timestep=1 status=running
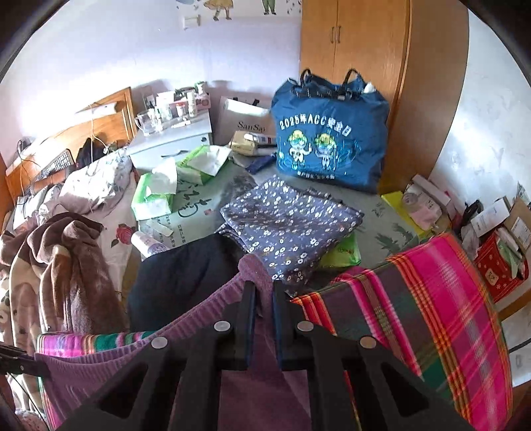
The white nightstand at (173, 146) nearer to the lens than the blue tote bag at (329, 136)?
No.
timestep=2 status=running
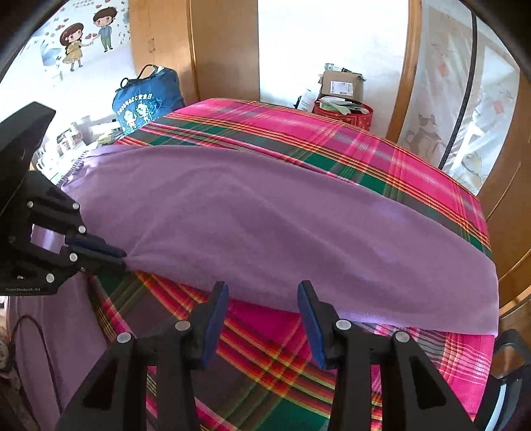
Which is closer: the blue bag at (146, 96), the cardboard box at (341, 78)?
The blue bag.
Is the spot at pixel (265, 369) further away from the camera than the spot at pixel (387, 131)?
No.
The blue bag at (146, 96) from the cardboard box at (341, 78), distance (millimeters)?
937 millimetres.
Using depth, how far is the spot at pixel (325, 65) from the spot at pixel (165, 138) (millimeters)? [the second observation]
1088 millimetres.
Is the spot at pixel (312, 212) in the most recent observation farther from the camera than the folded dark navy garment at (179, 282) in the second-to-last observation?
No.
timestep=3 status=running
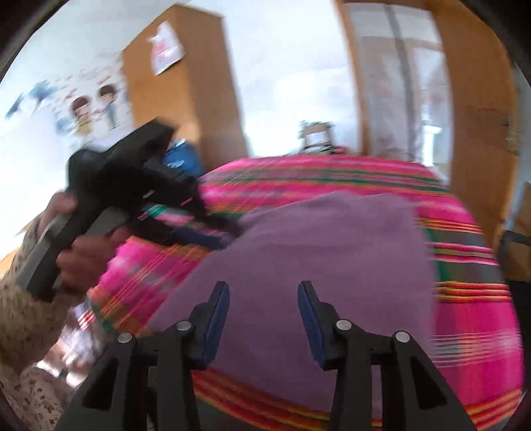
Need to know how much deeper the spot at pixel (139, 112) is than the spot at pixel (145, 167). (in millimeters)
1126 millimetres.
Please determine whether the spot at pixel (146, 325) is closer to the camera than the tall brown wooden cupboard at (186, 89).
Yes.
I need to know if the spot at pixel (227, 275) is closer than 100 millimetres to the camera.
No.
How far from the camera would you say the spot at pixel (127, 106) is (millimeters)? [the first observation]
766 millimetres.
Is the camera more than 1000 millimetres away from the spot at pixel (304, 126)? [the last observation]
Yes.
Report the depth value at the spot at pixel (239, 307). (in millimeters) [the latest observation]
164 millimetres.
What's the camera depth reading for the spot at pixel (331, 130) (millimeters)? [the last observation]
1305 millimetres.
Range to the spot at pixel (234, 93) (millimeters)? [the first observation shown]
1061 millimetres.
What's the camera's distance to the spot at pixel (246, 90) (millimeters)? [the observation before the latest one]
1152 millimetres.
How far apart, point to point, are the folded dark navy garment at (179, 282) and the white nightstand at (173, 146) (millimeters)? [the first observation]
681 millimetres.
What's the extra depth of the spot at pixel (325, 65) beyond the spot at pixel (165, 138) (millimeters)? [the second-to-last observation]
516 millimetres.
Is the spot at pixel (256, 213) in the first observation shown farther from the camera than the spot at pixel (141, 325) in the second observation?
Yes.
